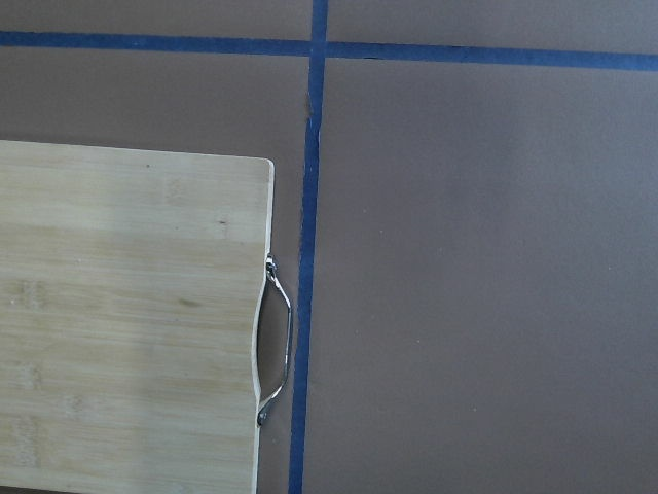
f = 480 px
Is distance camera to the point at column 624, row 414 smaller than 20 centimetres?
No
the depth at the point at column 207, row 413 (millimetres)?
About 328 millimetres from the camera.
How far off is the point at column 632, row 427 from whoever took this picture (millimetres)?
Somewhere near 326 millimetres.
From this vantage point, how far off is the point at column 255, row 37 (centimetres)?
It's roughly 31.9 centimetres from the lens.
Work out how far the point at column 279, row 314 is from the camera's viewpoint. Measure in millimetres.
329 millimetres or so.
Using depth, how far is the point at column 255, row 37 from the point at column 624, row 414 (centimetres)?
roughly 35.9 centimetres
